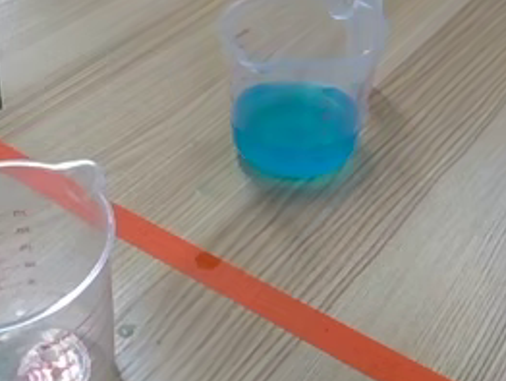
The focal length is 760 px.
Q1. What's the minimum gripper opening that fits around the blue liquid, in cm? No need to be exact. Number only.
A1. 7

